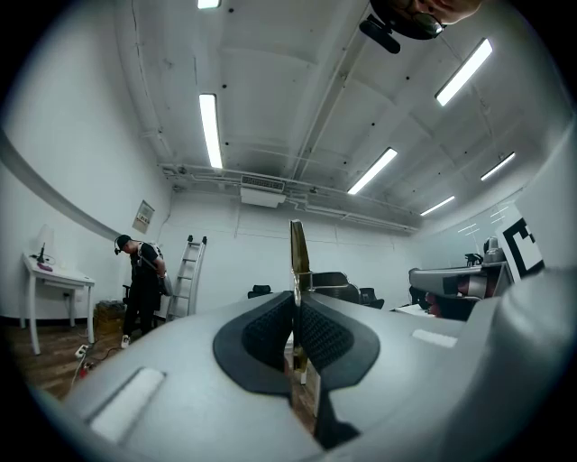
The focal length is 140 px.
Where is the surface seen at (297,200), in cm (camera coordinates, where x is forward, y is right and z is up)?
(1063.5, 22.9, 230.1)

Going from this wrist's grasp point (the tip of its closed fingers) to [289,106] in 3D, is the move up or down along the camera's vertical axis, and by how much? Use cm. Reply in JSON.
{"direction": "up", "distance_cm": 665.5}

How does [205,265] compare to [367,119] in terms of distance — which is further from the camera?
[205,265]

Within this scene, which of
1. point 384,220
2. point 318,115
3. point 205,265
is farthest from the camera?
point 384,220

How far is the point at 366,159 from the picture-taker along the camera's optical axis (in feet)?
30.477

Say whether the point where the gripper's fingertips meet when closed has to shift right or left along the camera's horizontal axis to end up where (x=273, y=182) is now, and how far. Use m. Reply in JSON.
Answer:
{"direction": "left", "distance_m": 1.441}

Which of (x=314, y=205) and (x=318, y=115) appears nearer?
(x=318, y=115)

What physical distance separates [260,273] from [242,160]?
858.2 cm

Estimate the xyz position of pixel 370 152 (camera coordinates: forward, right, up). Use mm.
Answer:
(8714, 5715, 5800)

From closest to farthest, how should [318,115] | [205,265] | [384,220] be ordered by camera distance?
[318,115] < [205,265] < [384,220]

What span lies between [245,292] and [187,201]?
9.148 meters

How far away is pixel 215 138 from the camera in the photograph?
205.96 inches

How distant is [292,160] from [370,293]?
945.0 cm

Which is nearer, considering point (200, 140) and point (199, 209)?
point (200, 140)

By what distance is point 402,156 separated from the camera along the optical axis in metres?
8.488

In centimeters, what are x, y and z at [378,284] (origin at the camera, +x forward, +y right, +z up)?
(1200.0, 850.0, -557.6)

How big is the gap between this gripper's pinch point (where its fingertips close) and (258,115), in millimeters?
9126

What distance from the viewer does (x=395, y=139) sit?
23.933 ft

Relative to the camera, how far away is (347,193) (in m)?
9.346

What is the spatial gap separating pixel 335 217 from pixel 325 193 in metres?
3.230

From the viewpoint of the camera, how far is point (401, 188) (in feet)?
39.211

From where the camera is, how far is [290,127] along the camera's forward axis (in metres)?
7.001

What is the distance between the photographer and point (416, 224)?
51.604 feet

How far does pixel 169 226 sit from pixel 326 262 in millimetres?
13591

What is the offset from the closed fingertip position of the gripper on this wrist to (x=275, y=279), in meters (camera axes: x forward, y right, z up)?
(9.745, -1.419, -3.683)

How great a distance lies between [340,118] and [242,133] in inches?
235.92

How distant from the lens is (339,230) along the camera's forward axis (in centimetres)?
1325.3
